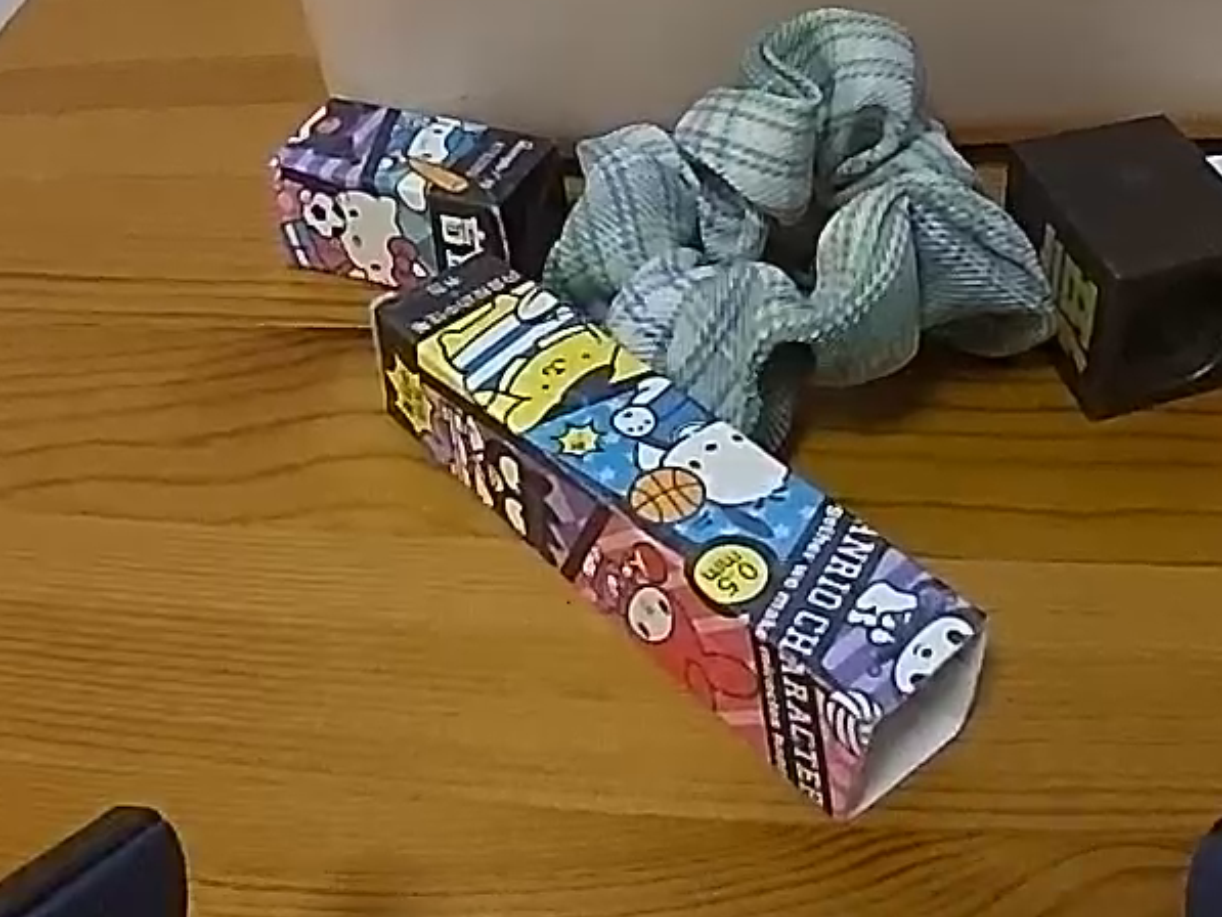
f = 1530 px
(1) I want a half-size crop that includes the dark brown cube at <1143, 293>. Which half do I discard, left or right?
Solution: left
(2) If this photo were rotated 90 degrees counterclockwise, would the dark brown cube at <1143, 293> end up nearer the bottom or top?
Solution: top
